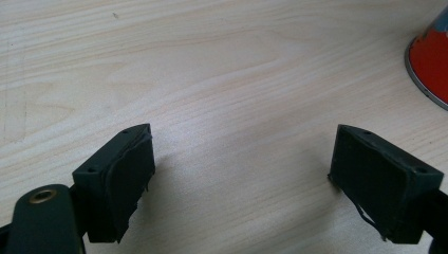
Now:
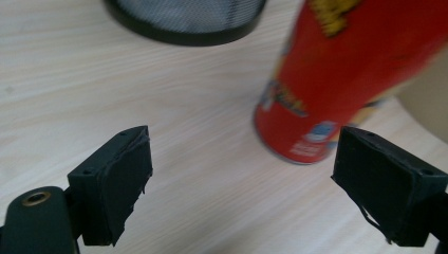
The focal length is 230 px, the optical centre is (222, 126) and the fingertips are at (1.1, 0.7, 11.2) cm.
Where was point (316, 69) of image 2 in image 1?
out of view
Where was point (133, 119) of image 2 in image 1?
[247, 51]
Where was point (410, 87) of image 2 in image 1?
out of view
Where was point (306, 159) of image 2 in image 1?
out of view
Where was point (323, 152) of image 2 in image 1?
out of view
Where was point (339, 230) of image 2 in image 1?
out of view
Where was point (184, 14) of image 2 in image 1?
out of view
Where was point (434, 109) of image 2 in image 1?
out of view
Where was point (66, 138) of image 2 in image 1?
[174, 67]
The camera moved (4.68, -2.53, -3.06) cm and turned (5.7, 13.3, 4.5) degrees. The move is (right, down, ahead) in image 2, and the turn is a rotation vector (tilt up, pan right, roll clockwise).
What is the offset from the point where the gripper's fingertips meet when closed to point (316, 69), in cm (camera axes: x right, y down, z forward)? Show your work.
In image 1: out of view, so can't triangulate
Estimated depth ≈ 11.5 cm
Right of the camera = (x - centre x) × depth / focal length = (316 - 222) × 11.5 / 230 = 4.7 cm
Down from the camera = (y - centre y) × depth / focal length = (69 - 126) × 11.5 / 230 = -2.9 cm
Offset = (right, down, depth) - fingertips = (4.7, -2.9, 11.5) - (1.1, 0.7, 11.2) = (3.6, -3.6, 0.3) cm
Would the fingertips close on that exact spot? no
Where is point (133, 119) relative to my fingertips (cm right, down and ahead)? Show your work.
In image 1: (247, 51)
Lens distortion: small
Without the rotation = (247, 51) rotated by (-5.7, -13.3, -4.5) degrees = (188, 76)
Disparity in x = 188 - 133 = 55 px
Pixels from centre = 188 - 222 = -34 px
Depth = (focal length × move right - pixels from centre × move ahead) / disparity = (230 × 4.68 - (-34) × (-3.06)) / 55 = (1076.4 - 104.04) / 55 = 972.36 / 55 = 17.7 cm
Right of the camera = (x - centre x) × depth / focal length = (133 - 222) × 17.7 / 230 = -6.8 cm
Down from the camera = (y - centre y) × depth / focal length = (119 - 126) × 17.7 / 230 = -0.5 cm
Offset = (right, down, depth) - fingertips = (-6.8, -0.5, 17.7) - (1.1, 0.7, 11.2) = (-7.9, -1.2, 6.5) cm
Would the fingertips close on that exact spot? no
